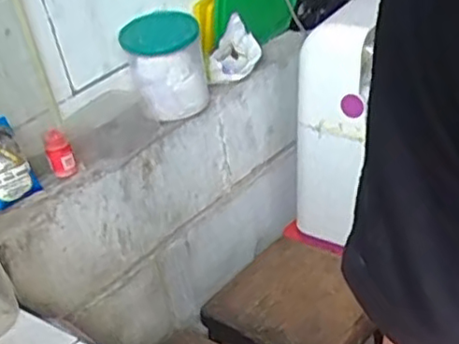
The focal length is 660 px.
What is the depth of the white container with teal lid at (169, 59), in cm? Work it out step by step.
Endpoints: (150, 12), (191, 117)
Physical size ≈ 20.6 cm
Size in the image = √((191 - 150)² + (117 - 12)²) = 113 px
Distance from the camera = focal length × physical size / size in the image = 660 × 20.6 / 113 = 120.3 cm
